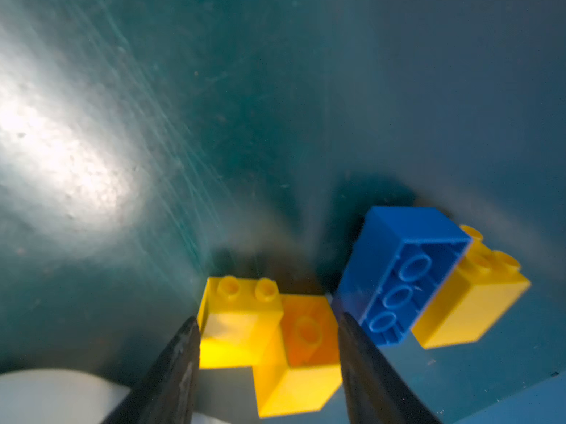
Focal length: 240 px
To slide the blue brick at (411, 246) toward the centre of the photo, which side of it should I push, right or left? right
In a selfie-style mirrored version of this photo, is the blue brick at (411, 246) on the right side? no
